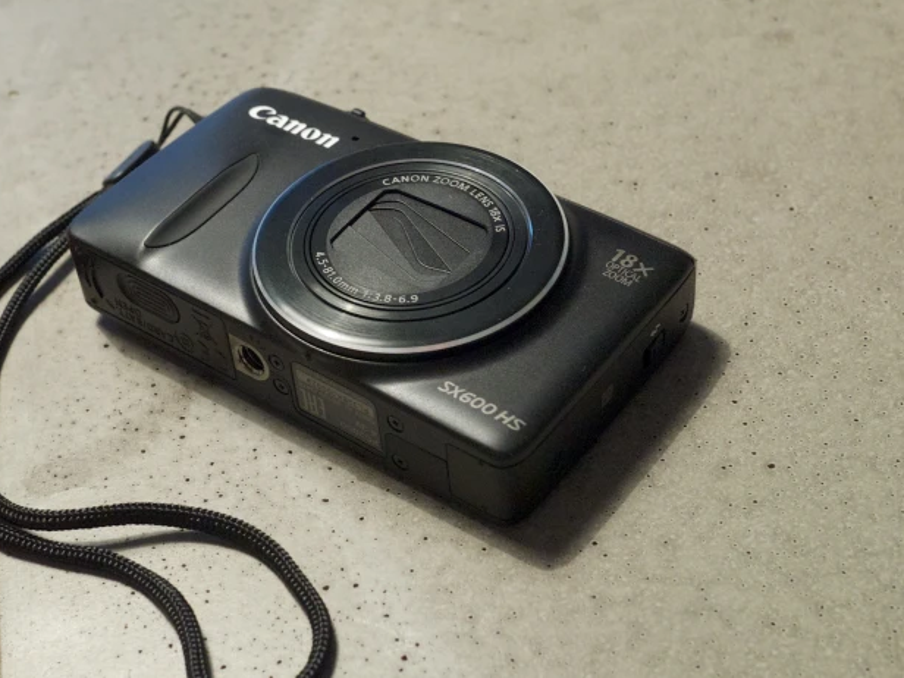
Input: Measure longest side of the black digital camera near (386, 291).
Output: The estimated length of the black digital camera near (386, 291) is 10.2 cm.
